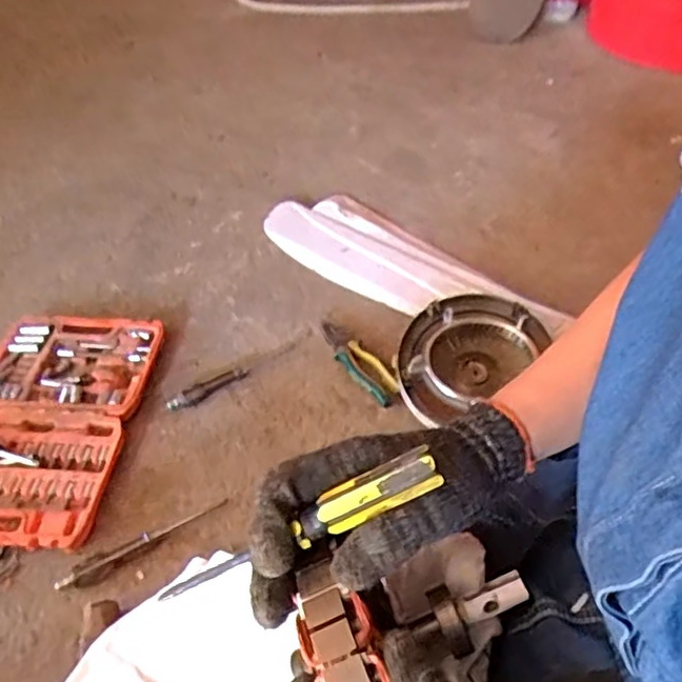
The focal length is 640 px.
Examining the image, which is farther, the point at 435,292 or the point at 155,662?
the point at 435,292

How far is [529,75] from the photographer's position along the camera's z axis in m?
1.59

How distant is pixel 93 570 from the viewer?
757 millimetres

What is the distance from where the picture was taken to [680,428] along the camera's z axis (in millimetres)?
212

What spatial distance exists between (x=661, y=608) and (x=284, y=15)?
1.93 metres

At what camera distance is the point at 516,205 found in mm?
1239

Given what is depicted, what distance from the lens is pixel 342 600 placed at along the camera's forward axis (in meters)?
0.30

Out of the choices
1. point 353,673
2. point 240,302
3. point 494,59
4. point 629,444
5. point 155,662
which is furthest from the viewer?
point 494,59

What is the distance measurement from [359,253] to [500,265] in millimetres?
251

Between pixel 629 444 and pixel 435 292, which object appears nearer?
pixel 629 444

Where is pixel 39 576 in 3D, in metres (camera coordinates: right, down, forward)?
(-0.354, 0.276, 0.762)

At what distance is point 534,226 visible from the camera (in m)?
1.20

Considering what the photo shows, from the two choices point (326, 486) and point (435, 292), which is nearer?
point (326, 486)

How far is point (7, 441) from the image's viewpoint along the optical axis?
0.86 metres

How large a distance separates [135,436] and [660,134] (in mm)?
1202

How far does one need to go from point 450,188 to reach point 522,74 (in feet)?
1.71

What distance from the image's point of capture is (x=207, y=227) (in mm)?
1187

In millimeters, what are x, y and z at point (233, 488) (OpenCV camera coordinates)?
(-139, 191, 832)

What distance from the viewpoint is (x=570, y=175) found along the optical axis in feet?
4.24

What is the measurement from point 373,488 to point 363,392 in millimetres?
633

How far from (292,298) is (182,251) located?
226 mm

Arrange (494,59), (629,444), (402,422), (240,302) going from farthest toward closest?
(494,59) → (240,302) → (402,422) → (629,444)

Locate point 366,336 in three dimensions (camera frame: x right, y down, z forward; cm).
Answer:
(4.0, -0.7, 99.5)
